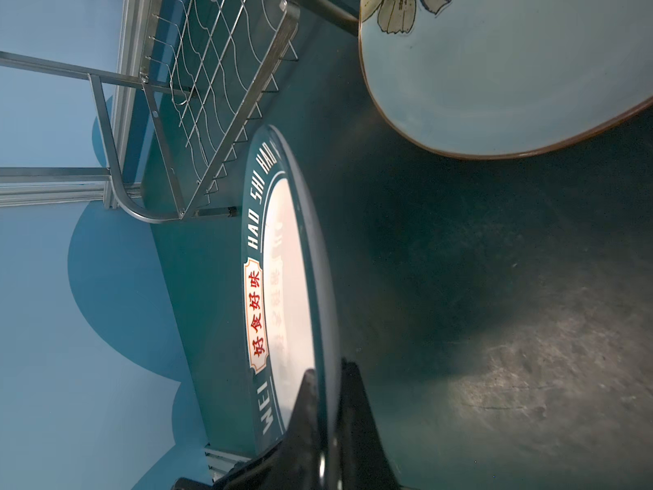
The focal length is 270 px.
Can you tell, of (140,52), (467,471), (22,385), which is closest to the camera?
(467,471)

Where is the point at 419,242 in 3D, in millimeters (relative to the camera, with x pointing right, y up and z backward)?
(77, 3, -232)

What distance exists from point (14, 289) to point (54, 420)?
0.285 meters

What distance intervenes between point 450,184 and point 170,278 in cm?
74.9

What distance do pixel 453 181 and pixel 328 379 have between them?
0.178 m

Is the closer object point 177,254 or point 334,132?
point 334,132

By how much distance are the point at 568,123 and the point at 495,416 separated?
0.622ft

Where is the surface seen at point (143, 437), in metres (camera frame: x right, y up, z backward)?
(-0.439, -0.428, -0.667)

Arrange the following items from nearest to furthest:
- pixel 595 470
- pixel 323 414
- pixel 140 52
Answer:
pixel 323 414 < pixel 595 470 < pixel 140 52

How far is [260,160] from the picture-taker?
0.166 meters

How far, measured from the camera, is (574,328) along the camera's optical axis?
0.566 feet

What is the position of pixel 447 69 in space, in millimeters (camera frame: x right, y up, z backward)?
(85, 115, -191)

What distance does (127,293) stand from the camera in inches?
29.13

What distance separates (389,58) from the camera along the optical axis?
210 mm

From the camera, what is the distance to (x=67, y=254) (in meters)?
0.689

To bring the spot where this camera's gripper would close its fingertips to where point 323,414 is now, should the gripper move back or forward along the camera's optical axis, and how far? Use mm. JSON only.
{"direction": "back", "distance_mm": 24}

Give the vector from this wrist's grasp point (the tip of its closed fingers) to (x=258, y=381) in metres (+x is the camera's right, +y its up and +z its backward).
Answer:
(-0.044, -0.040, -0.092)

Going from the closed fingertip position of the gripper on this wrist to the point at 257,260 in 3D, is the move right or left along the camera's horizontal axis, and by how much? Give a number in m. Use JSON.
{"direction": "left", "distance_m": 0.047}

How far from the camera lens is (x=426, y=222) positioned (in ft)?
0.737

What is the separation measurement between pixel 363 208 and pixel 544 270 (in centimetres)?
14.1

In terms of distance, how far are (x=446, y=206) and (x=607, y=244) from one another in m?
0.088

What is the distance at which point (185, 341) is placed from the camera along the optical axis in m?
0.722

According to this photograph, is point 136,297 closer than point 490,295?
No

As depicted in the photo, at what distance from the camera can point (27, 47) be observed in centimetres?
42.2

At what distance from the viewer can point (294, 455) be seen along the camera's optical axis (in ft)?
0.212

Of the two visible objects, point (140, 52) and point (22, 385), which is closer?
point (140, 52)

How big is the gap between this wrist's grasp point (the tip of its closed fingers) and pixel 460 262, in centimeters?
15.8
